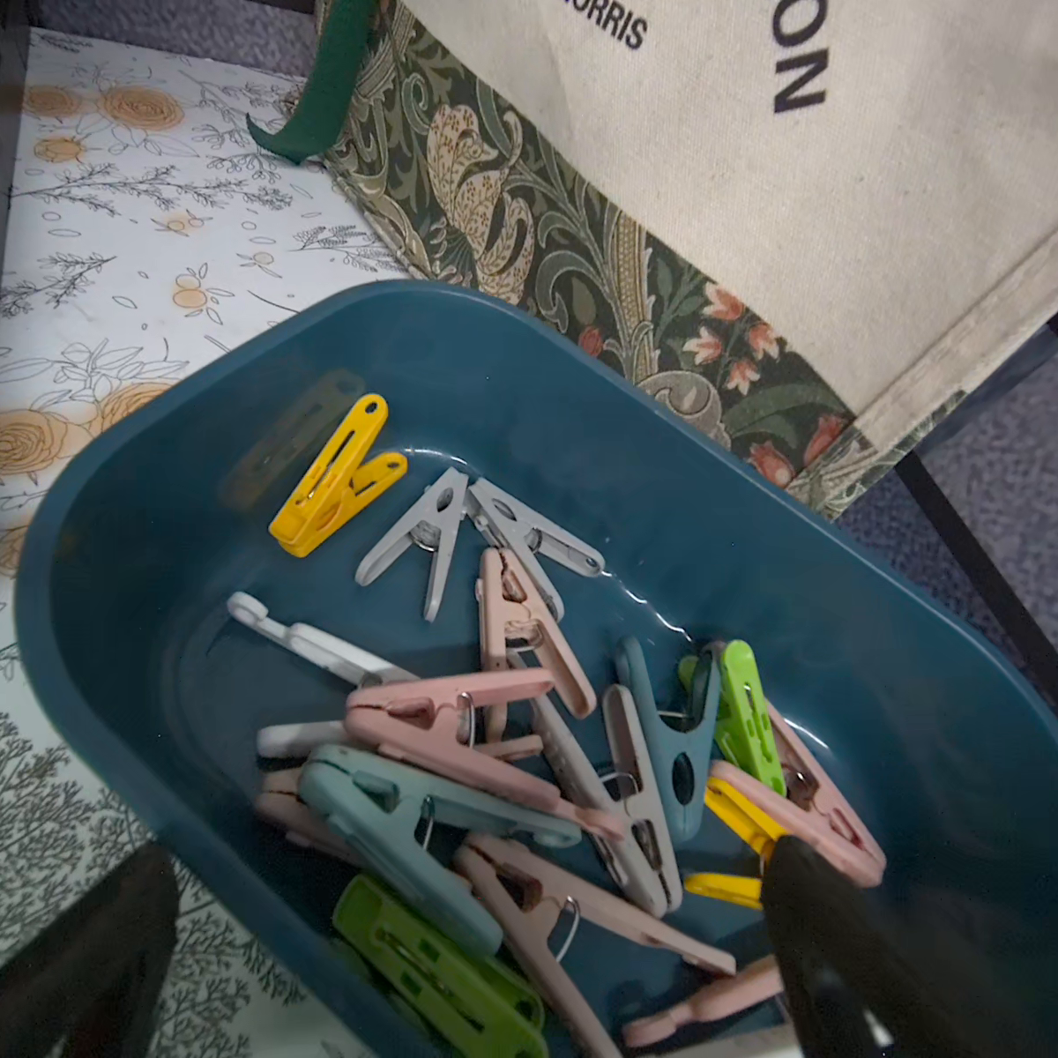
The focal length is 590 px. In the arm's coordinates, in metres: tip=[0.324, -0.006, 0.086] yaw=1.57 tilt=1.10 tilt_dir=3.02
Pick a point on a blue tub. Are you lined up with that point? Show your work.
Blue tub: pixel (846, 643)
Going straight down, the gripper lands at: (420, 903)
Gap right in the image ≈ 0.126 m
Gap up in the image ≈ 0.067 m
Image right, in the arm's axes = (cos(yaw), sin(yaw)) = (cos(1.57), sin(1.57)) = (0.001, 1.000)
Image up, in the arm's axes = (-sin(yaw), cos(yaw)) = (-1.000, 0.001)
Move = gap right · image right + gap up · image up = 0.126 · (0.001, 1.000) + 0.067 · (-1.000, 0.001) = (-0.067, 0.126) m
Target = tip + move = (0.324, -0.006) + (-0.067, 0.126) = (0.257, 0.120) m
Distance to move = √((-0.067)² + 0.126²) = 0.143 m
Lined up (within 0.02 m)? 0.143 ≥ 0.02, so no
